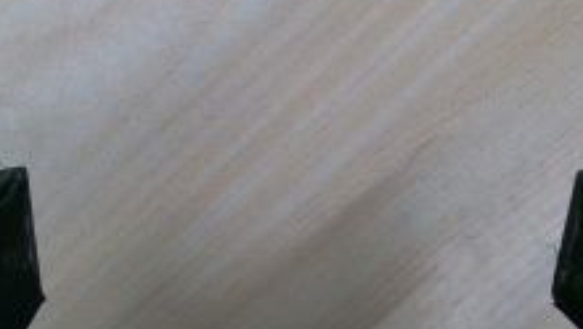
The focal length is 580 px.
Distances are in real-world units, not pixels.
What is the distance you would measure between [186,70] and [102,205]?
0.036m

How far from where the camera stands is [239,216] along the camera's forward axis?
12.9 cm

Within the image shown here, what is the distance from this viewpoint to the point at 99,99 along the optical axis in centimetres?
12.8

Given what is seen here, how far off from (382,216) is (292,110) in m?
0.032

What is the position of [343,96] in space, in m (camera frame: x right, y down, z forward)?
(0.012, -0.016, 0.136)

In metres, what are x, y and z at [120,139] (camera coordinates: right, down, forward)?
(-0.039, -0.006, 0.128)

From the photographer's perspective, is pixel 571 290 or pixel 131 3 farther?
pixel 131 3

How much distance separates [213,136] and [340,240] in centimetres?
3.7

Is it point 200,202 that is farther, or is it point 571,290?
point 200,202

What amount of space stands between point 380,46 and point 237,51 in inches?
1.32

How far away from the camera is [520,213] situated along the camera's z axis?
13.7 centimetres

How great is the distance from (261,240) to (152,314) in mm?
29

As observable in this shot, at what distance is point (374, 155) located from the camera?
0.442 feet

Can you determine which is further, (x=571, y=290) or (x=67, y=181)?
(x=67, y=181)

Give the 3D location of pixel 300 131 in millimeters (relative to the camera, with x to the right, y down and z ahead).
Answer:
(2, -7, 133)

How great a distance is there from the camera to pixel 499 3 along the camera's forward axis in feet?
0.470

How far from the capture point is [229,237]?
12.8 cm

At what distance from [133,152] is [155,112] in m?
0.010

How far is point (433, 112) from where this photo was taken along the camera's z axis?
0.138 meters

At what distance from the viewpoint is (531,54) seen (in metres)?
0.143

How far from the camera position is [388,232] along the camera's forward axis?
0.133 meters
